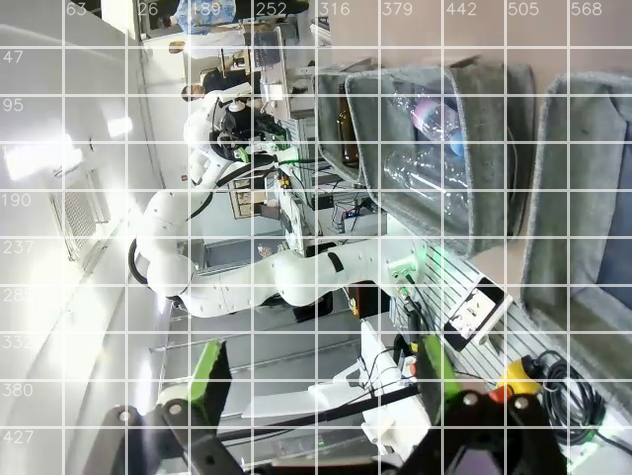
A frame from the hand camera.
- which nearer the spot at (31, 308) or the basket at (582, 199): basket at (582, 199)
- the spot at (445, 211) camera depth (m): 0.5
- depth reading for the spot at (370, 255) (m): 1.0
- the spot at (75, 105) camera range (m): 2.5
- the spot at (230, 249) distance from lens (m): 4.7
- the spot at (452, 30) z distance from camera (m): 0.4
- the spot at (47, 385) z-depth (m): 1.7
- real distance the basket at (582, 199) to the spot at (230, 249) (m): 4.6
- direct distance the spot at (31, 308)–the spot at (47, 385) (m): 0.5
